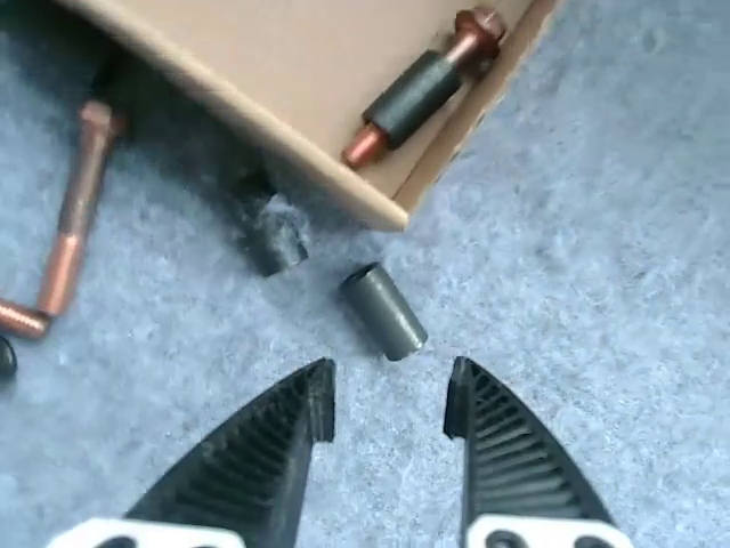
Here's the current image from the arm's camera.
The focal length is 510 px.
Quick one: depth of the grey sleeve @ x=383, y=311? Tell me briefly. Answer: Estimated at 18.5 centimeters.
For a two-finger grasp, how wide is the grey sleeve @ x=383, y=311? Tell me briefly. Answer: Roughly 1.8 centimeters.
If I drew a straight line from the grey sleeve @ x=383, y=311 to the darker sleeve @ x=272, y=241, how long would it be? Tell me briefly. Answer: approx 4.7 centimeters
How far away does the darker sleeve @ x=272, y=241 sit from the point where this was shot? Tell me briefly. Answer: The darker sleeve @ x=272, y=241 sits about 17.5 centimeters away.
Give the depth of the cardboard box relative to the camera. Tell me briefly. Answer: The camera is 13.6 centimeters from the cardboard box.
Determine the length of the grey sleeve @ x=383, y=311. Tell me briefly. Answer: I make the grey sleeve @ x=383, y=311 about 3.6 centimeters.
